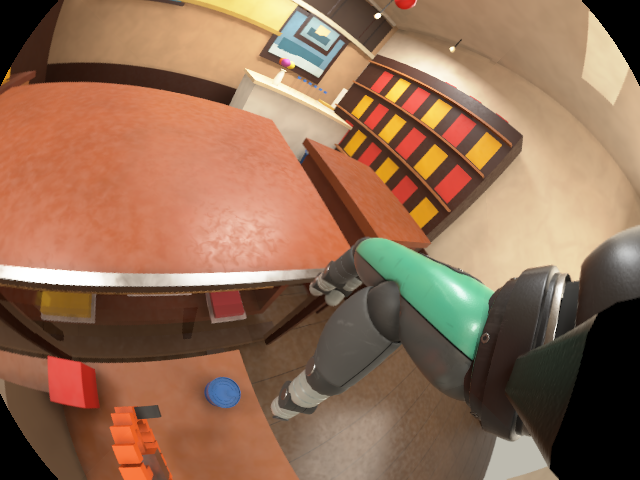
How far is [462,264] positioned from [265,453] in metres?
3.06

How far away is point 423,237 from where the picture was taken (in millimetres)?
1800

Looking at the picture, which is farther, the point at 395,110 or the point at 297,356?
the point at 395,110

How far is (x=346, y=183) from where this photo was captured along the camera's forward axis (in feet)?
4.91

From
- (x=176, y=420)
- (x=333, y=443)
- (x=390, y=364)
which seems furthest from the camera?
(x=390, y=364)

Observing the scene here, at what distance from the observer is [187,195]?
1.922 feet

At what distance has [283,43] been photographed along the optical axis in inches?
107.31

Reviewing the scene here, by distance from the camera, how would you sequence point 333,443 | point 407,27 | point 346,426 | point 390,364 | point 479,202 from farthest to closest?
point 407,27 → point 479,202 → point 390,364 → point 346,426 → point 333,443

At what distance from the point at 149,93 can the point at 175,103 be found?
0.25 metres

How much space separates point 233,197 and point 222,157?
0.27 m

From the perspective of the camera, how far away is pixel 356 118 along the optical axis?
10.891ft

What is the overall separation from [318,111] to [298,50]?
169.4 cm

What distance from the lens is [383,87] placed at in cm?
287.2

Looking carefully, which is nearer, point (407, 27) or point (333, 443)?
point (333, 443)

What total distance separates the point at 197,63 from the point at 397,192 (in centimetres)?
414.3

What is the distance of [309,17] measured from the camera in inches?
94.16

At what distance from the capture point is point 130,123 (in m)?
0.59

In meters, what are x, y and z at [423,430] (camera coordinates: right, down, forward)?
(1.045, 1.924, 1.364)

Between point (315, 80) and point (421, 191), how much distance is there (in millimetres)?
3315

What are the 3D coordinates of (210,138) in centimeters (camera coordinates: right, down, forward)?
(-53.8, -49.9, 87.4)

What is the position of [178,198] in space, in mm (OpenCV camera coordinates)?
(-440, -129, 556)

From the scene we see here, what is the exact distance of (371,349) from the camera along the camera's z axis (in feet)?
0.29

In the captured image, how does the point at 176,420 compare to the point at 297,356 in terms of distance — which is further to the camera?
the point at 297,356
